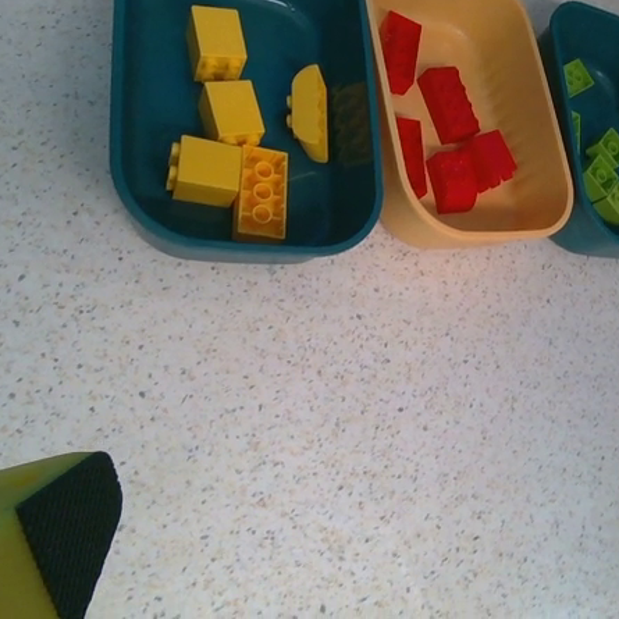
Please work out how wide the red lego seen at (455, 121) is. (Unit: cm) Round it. Looks like 3 cm.
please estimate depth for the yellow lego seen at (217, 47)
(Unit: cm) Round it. That's 37 cm.
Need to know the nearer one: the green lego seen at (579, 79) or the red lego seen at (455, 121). Should be the red lego.
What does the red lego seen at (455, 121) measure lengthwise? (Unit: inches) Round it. Maybe 3 in.
